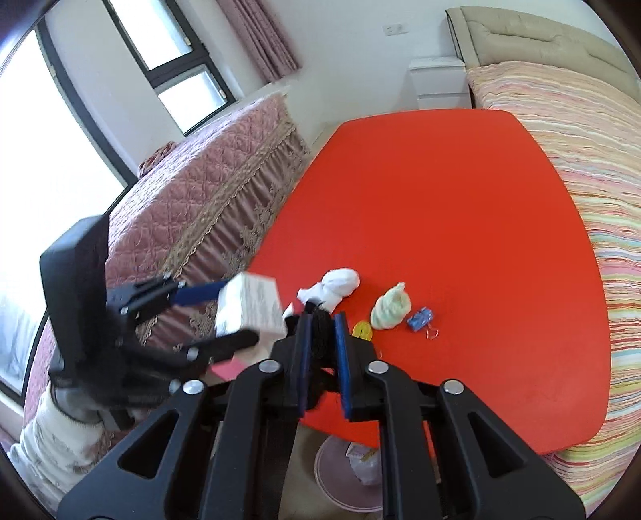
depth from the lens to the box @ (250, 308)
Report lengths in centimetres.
Estimated at 17.4 cm.
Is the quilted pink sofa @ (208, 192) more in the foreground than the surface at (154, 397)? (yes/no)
no
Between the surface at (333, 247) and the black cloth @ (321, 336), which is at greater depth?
The surface at (333, 247) is the more distant one.
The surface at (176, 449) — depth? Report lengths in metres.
Around 0.039 m.
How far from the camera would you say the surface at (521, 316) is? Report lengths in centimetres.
About 19.0 cm.
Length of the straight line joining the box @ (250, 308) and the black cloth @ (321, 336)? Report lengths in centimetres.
Roughly 7.6 cm.
